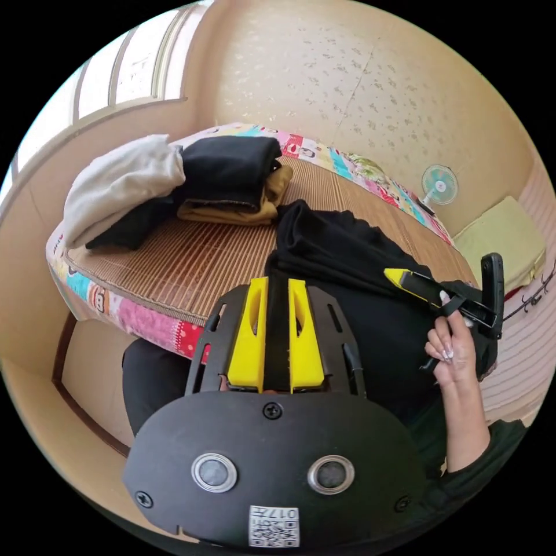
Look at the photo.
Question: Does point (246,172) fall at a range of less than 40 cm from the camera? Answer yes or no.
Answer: Yes.

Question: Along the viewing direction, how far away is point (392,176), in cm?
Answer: 115.3 cm.

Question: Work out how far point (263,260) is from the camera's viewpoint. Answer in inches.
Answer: 11.6 in.

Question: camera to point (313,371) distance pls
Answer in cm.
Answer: 6.5 cm.

